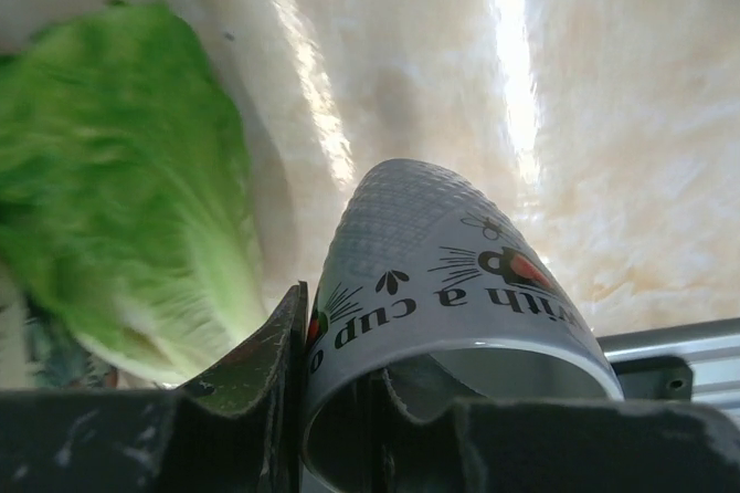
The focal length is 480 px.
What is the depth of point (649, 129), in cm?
21.9
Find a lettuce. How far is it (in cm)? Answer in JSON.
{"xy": [102, 195], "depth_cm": 15.9}
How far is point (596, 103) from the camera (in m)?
0.214
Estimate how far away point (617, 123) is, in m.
0.218
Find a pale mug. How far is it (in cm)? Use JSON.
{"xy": [443, 284], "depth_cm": 9.2}
